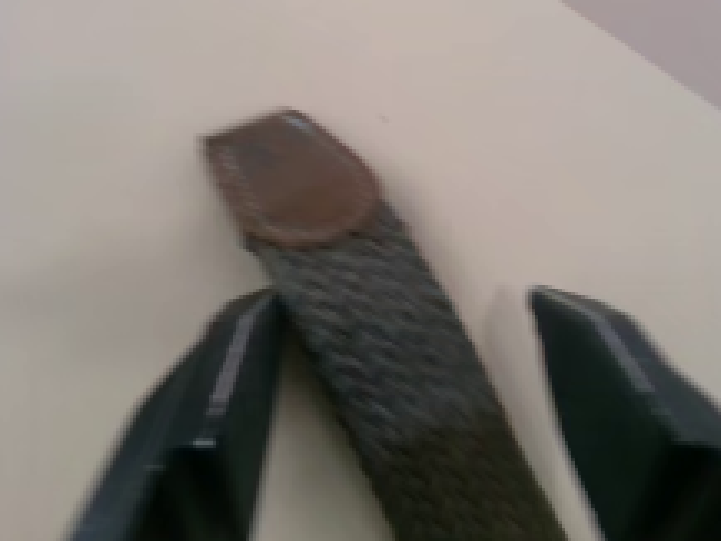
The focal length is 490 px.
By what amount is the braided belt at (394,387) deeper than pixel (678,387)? 2.2cm more distance.
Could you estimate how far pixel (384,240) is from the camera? Roughly 10.0cm.
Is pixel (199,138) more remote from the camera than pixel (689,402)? Yes.
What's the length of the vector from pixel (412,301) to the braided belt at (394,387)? approx 1.7cm
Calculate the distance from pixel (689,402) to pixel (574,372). Approximately 1.7cm.
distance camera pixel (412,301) Estimated at 9.5cm.
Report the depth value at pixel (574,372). The camera is 7.9cm from pixel (574,372).
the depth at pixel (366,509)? The depth is 8.9cm.
